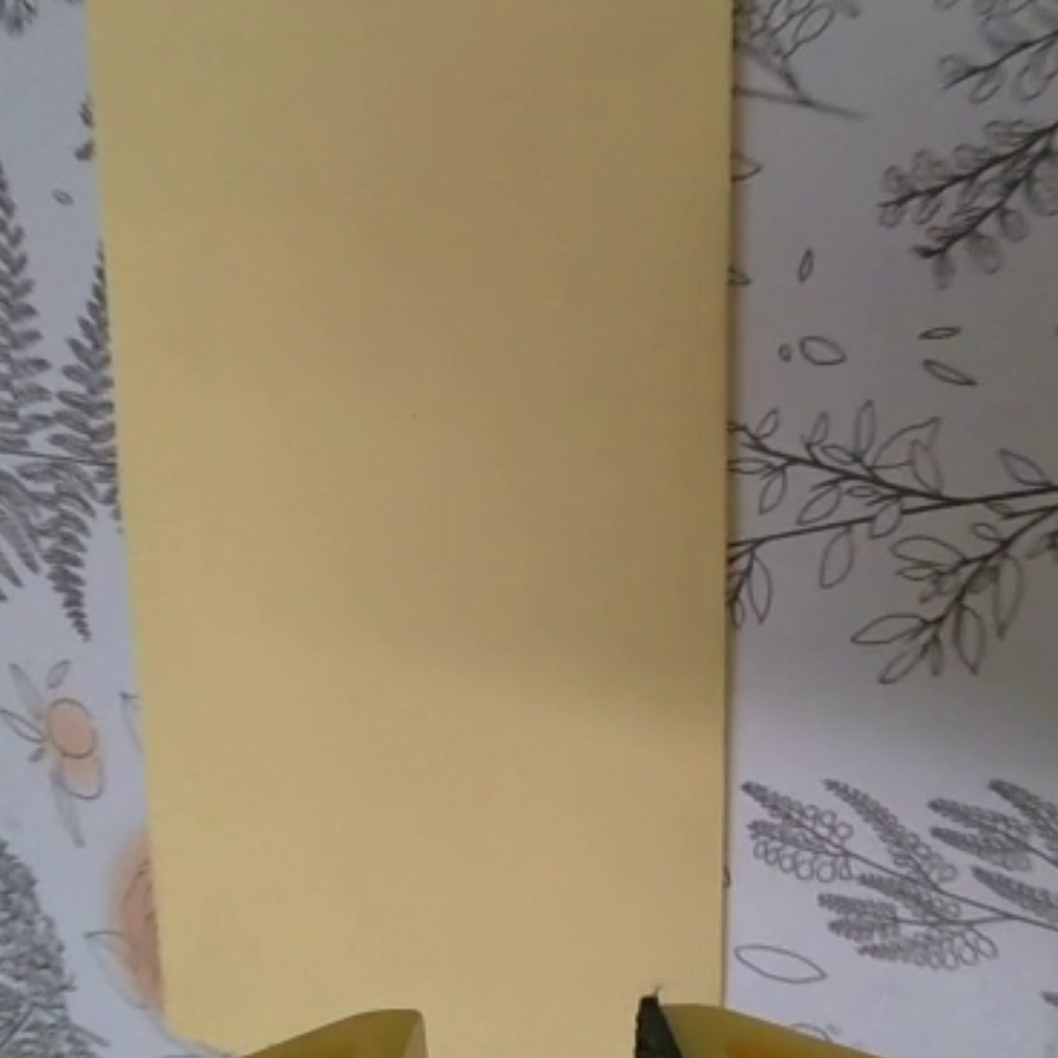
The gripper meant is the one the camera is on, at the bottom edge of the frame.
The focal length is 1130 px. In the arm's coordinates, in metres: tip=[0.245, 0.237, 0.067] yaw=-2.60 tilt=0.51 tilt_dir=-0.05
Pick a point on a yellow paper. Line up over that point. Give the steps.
Yellow paper: at (418, 171)
Going straight down, the gripper lands at: (720, 840)
Error right in the picture ~ -0.040 m
Error up in the picture ~ 0.086 m
Picture right, in the arm's axes = (cos(yaw), sin(yaw)) = (cos(-2.60), sin(-2.60)) = (-0.857, -0.516)
Picture up, in the arm's axes = (-sin(yaw), cos(yaw)) = (0.516, -0.857)
Move = error right * picture right + error up * picture up = -0.040 * (-0.857, -0.516) + 0.086 * (0.516, -0.857) = (0.079, -0.053) m
Target = tip + move = (0.245, 0.237) + (0.079, -0.053) = (0.324, 0.184) m
Length of the move = sqrt(0.079**2 + (-0.053)**2) = 0.095 m
Lined up already (within 0.02 m)? 0.095 >= 0.02, so no
